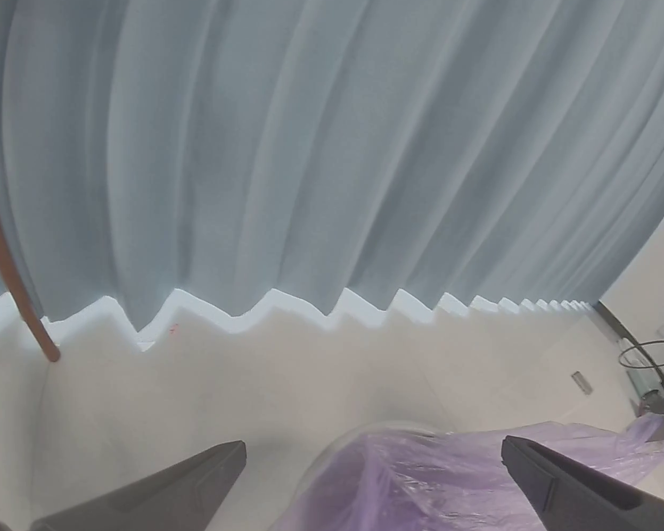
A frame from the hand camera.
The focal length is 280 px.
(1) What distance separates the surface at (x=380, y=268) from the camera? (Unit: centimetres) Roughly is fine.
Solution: That's 69 centimetres.
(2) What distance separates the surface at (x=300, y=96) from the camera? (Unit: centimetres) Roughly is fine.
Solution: That's 38 centimetres.
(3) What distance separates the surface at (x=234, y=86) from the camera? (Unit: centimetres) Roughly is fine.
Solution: That's 35 centimetres.
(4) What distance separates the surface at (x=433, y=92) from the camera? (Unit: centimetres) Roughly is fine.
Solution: That's 49 centimetres.
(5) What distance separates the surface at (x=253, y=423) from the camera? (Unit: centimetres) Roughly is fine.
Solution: That's 42 centimetres.
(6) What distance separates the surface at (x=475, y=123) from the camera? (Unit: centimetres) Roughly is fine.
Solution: That's 48 centimetres.
